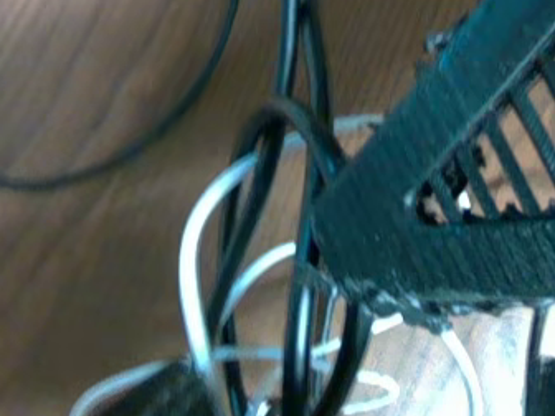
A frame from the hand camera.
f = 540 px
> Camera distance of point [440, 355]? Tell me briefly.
Estimated at 9.0 inches.
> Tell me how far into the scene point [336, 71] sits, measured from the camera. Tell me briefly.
The depth is 10.3 inches.
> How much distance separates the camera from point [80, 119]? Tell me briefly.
Estimated at 10.7 inches.
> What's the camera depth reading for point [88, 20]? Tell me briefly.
Point [88, 20] sits about 11.1 inches away.
